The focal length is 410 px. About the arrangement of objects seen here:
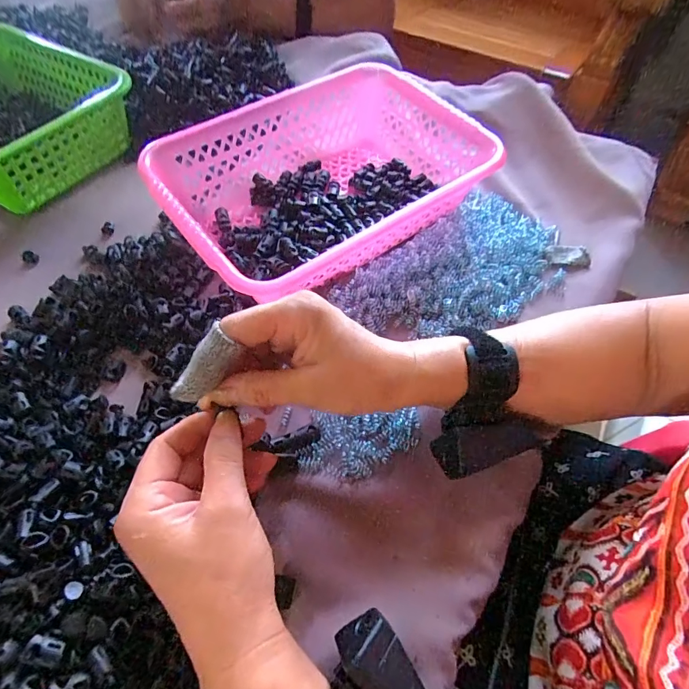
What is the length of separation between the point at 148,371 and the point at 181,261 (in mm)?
127

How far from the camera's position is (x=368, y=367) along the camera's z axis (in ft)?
0.782

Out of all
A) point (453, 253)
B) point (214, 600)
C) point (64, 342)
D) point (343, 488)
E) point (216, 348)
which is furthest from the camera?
point (453, 253)

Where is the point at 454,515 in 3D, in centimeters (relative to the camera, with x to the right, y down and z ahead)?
(7.8, 12.1, 28.4)

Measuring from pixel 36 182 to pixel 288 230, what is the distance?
11.39 inches

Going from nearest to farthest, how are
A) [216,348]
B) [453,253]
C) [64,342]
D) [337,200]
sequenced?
1. [216,348]
2. [64,342]
3. [453,253]
4. [337,200]

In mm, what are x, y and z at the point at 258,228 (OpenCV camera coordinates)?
(-90, -121, 435)

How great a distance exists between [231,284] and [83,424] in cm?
15.6

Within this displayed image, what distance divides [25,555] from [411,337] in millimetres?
314

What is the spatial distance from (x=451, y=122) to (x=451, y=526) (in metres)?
0.405

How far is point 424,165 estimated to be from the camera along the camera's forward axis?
1.622 ft

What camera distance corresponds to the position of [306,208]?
44.1 cm

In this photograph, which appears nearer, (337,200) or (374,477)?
(374,477)

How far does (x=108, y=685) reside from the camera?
211 mm

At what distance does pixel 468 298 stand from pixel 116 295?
0.320 m

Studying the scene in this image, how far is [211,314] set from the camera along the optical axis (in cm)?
37.0

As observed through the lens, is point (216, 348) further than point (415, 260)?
No

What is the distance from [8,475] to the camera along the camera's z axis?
10.41 inches

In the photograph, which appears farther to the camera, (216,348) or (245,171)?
(245,171)

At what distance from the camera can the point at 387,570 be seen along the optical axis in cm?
26.7

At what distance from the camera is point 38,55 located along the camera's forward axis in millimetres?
553

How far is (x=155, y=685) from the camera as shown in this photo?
21.7 centimetres

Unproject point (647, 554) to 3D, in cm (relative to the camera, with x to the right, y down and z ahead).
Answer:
(15.7, 10.9, 20.9)
